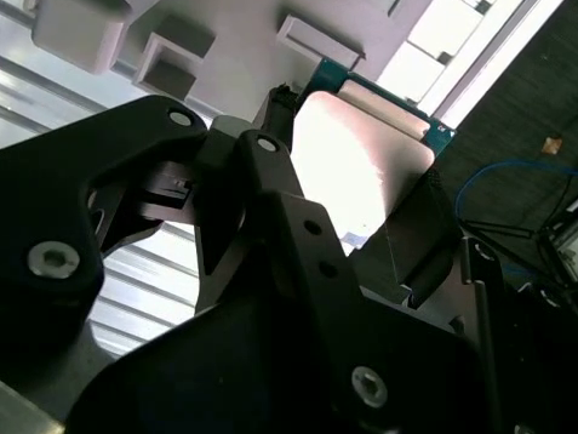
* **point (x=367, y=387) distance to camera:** 2.6 inches
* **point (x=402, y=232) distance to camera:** 5.7 inches
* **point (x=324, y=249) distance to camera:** 3.4 inches
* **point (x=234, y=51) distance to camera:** 12.4 inches
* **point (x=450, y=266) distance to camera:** 4.8 inches
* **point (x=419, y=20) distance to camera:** 11.8 inches
